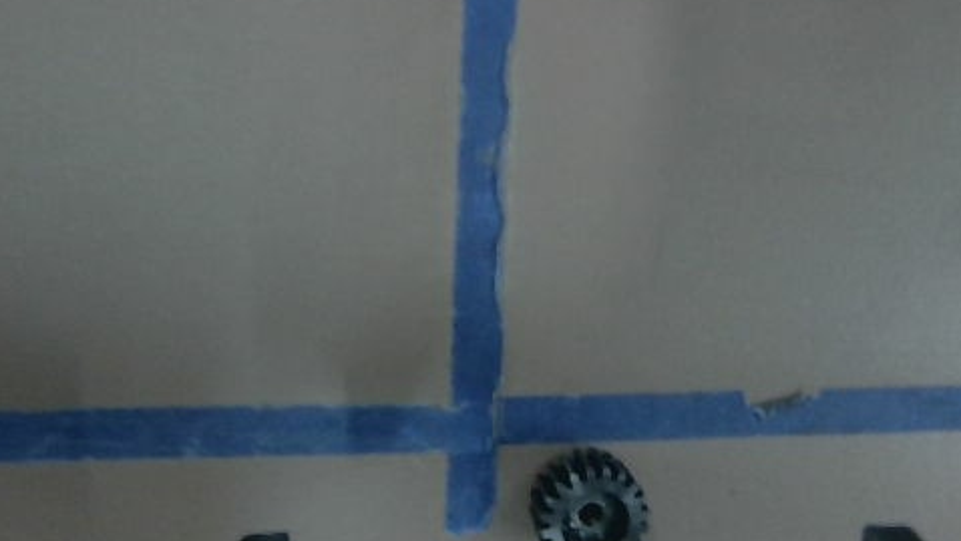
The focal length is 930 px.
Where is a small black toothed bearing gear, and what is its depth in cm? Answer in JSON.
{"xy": [588, 507], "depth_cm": 16.3}
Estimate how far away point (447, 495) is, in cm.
15.9
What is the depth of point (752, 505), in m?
0.167
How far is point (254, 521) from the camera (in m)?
0.157
